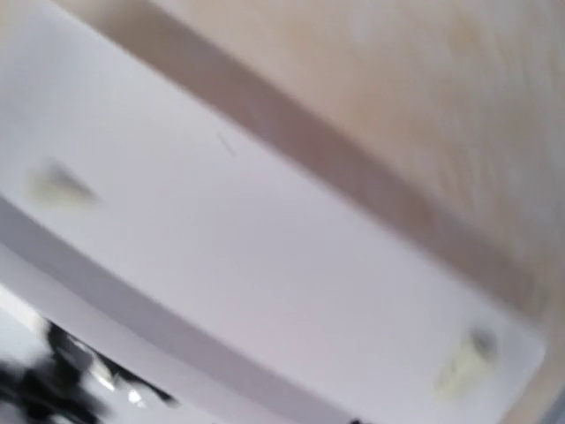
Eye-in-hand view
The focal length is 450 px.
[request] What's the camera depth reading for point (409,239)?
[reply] approx. 20.1cm
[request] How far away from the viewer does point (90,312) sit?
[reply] approx. 18.2cm
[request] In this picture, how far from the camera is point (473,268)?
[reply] approx. 20.6cm
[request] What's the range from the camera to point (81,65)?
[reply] approx. 17.8cm
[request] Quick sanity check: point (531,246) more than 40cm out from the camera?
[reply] no
